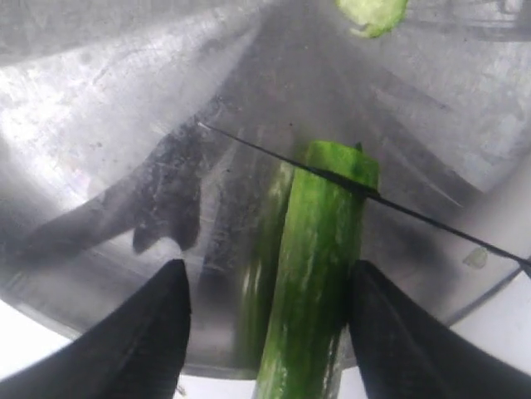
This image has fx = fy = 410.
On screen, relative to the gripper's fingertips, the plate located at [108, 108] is higher.
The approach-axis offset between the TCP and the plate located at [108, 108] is 1.7 centimetres.
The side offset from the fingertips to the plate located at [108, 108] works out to 4.7 centimetres to the left.
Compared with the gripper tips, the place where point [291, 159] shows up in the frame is higher.
